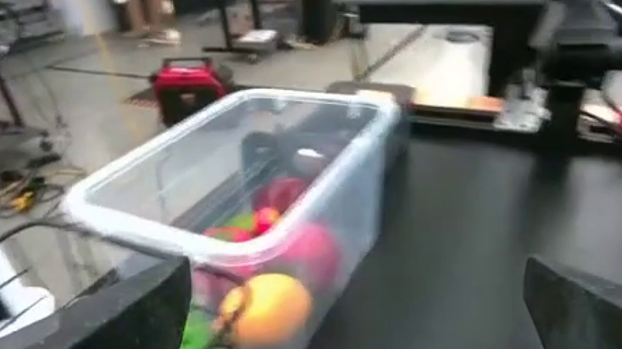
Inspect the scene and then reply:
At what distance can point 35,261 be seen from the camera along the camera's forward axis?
1.964m

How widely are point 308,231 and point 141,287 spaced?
228 mm

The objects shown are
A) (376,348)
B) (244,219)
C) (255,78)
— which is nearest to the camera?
(376,348)

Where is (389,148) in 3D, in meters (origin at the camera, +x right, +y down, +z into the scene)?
(0.105, -0.033, 0.596)

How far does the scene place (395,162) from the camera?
62.8 cm

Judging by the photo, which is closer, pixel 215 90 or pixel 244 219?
pixel 244 219

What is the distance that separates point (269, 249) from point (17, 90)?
445.2 centimetres

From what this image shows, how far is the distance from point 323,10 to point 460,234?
13.603ft

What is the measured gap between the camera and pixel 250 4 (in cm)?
452.5

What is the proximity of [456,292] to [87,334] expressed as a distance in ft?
1.279

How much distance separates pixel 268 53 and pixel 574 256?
4.076 meters

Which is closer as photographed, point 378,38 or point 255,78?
point 255,78

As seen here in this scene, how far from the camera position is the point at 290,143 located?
0.516 metres

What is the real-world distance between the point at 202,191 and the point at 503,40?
763mm

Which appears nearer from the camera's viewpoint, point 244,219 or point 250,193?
point 244,219

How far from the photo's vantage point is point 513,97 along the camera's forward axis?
2.424 feet

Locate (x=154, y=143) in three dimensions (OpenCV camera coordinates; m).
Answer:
(-0.138, -0.027, 0.401)

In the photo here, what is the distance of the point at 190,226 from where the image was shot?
0.447 meters

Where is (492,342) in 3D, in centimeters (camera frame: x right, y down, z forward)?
(14.7, 13.7, 35.4)

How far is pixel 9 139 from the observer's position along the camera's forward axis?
2.942 meters

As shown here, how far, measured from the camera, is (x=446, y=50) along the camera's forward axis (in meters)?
3.602

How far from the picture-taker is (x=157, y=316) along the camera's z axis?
8.7 cm

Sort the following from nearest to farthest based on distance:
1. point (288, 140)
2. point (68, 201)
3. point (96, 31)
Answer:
point (68, 201)
point (288, 140)
point (96, 31)
